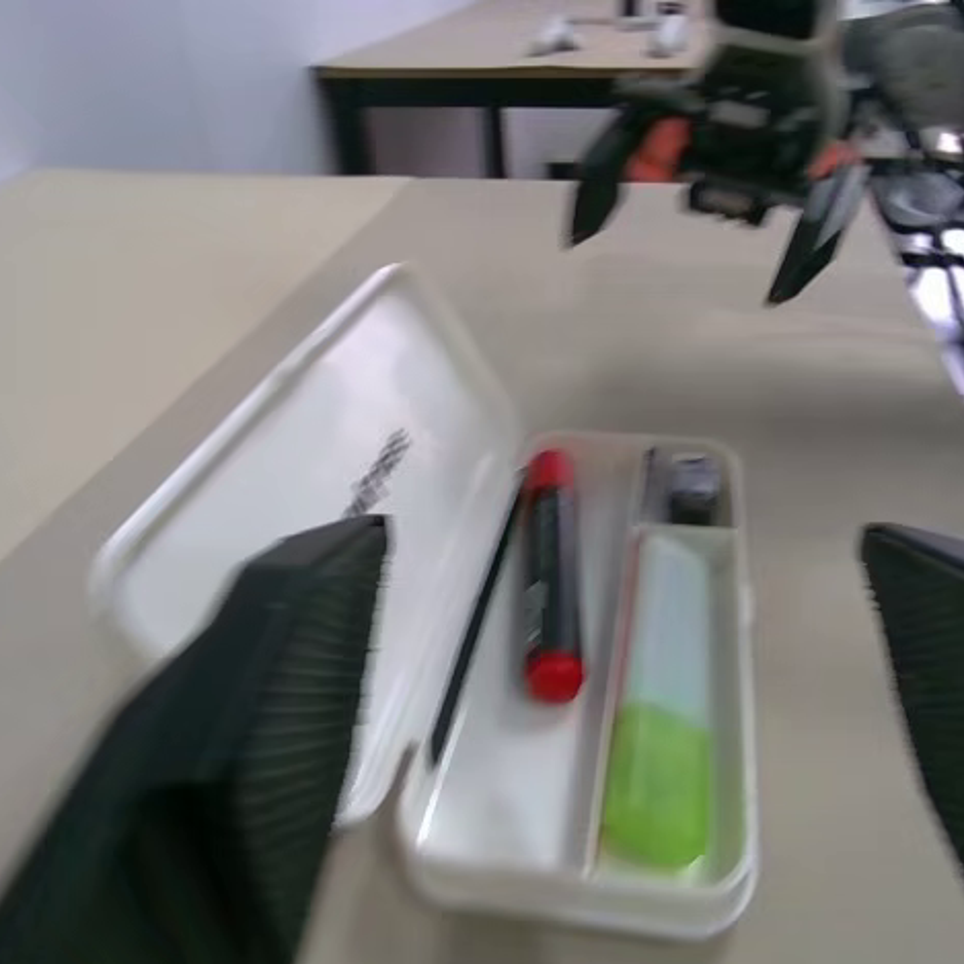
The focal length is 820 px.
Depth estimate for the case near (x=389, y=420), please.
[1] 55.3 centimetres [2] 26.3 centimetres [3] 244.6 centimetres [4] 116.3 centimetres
2
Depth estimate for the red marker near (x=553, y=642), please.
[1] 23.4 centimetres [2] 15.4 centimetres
1
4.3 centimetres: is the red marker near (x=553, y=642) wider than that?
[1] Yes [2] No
2
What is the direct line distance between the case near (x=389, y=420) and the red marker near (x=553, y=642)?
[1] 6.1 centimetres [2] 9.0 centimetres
2
